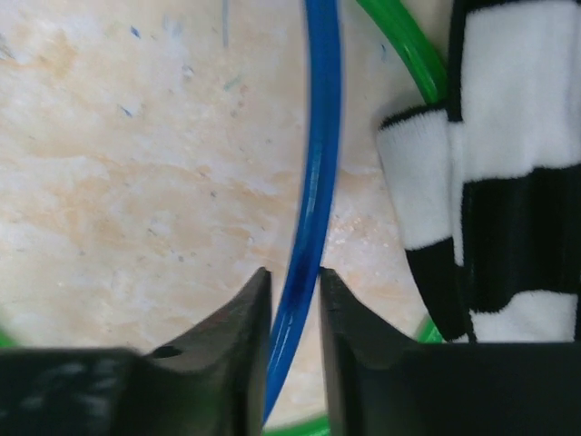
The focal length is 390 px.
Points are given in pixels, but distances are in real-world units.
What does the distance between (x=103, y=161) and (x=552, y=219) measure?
0.20 m

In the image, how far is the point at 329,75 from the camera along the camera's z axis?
14.5 centimetres

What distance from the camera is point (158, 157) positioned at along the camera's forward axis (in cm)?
18.9

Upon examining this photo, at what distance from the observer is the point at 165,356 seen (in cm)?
7.0

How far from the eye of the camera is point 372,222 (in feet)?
0.63

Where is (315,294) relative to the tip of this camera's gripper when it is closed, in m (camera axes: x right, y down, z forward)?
(0.011, 0.020, 0.063)

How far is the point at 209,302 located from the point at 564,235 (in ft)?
0.57

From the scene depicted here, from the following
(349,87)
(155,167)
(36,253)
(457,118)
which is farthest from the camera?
(36,253)

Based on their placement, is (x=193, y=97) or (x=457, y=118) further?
(x=193, y=97)

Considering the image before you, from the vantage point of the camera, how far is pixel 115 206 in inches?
7.95

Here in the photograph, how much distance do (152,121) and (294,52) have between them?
0.235ft

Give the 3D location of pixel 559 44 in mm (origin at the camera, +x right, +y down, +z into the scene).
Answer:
(88, -57, 124)

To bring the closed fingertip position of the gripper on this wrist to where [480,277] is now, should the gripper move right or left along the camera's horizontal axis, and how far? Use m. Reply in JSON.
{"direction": "right", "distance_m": 0.075}

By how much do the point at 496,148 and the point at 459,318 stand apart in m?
0.08

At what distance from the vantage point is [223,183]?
19.1 centimetres

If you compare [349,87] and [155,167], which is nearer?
[349,87]

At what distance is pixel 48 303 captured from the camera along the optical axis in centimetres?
23.3

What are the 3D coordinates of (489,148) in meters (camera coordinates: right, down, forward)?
(0.071, -0.025, 0.137)

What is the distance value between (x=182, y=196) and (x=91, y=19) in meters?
0.08

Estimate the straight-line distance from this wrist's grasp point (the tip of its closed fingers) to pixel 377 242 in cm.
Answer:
6.4

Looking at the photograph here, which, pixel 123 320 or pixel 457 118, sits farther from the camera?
pixel 123 320

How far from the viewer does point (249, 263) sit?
0.686 feet

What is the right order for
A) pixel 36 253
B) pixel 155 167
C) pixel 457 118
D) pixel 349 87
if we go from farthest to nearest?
1. pixel 36 253
2. pixel 155 167
3. pixel 349 87
4. pixel 457 118

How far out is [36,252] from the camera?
0.22 metres

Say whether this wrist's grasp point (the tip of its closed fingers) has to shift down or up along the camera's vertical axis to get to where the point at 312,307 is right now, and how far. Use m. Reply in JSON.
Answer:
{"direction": "down", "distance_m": 0.028}

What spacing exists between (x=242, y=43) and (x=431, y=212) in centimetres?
10.6

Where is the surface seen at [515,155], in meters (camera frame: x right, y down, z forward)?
(0.080, -0.022, 0.135)
